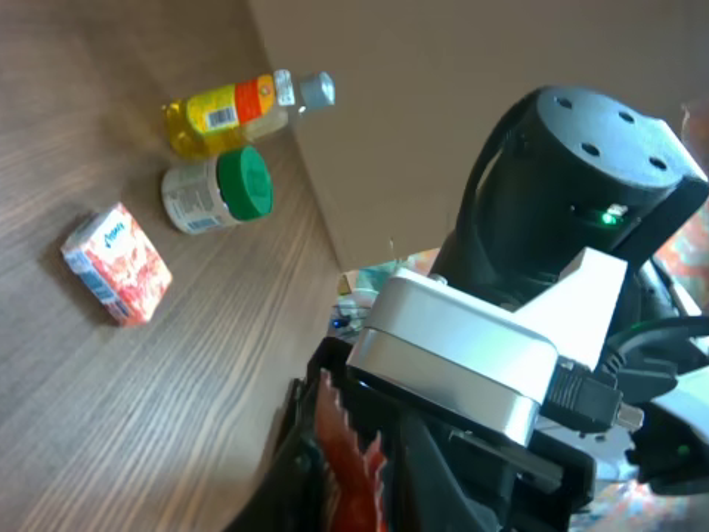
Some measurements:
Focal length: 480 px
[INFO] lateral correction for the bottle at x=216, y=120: left
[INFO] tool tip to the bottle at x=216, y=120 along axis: 0.397 metres
